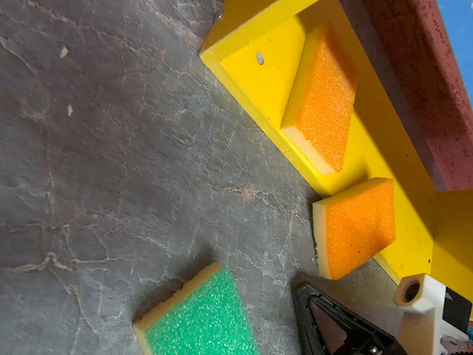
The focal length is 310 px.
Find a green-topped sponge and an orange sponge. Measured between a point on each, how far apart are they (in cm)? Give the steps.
Green-topped sponge: pixel (193, 333), depth ≈ 18.3 cm
Orange sponge: pixel (353, 218), depth ≈ 30.4 cm
Difference across the image ≈ 16.8 cm
Depth difference = 30.4 − 18.3 = 12.1 cm
Total distance = √(difference across the image² + depth difference²) = √(16.8² + 12.1²) = 20.7 cm
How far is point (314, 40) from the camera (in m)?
0.28
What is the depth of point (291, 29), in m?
0.28
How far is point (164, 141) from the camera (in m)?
0.20
